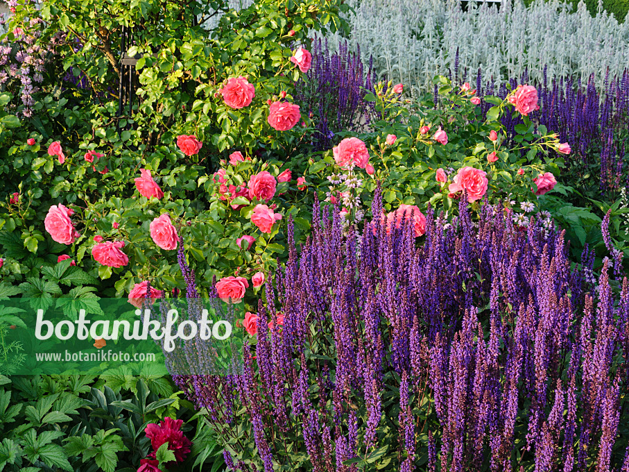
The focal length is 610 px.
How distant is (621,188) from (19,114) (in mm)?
3528

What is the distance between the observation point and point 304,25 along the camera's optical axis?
302cm

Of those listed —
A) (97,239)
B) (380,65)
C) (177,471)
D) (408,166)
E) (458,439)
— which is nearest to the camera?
(458,439)

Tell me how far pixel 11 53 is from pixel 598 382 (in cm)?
309

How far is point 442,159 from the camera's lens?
3107 mm

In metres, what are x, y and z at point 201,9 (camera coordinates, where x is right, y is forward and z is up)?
(-0.59, 3.17, 1.18)

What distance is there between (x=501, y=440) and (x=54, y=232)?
203 cm

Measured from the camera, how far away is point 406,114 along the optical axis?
3.42 metres

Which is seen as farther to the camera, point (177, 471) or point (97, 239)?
point (97, 239)

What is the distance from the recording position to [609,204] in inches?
153

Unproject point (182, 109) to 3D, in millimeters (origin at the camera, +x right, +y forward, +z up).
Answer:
(-680, 3116, 650)

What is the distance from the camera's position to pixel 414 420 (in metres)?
1.37

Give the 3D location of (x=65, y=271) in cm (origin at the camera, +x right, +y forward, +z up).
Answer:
(-108, 263, -15)

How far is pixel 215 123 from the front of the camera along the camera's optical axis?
122 inches

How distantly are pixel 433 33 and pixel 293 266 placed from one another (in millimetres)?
6581

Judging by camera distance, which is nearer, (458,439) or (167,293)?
(458,439)

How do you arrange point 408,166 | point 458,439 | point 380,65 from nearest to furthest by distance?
1. point 458,439
2. point 408,166
3. point 380,65

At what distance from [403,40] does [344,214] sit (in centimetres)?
509

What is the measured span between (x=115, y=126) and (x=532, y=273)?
2.38 m

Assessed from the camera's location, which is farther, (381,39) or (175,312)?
(381,39)

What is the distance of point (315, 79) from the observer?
15.1ft

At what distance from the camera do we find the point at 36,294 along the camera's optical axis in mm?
2498

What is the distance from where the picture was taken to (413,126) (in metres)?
3.36
